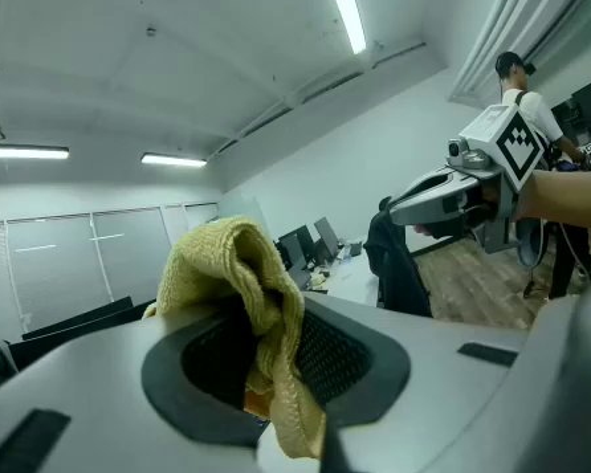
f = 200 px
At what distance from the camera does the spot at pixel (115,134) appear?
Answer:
2.18 meters
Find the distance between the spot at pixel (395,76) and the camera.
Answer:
2.65 meters
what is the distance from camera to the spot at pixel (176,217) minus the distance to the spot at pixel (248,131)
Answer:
-0.66 meters
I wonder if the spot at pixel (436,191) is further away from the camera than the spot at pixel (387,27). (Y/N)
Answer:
N
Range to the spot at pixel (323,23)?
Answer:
1.73 meters
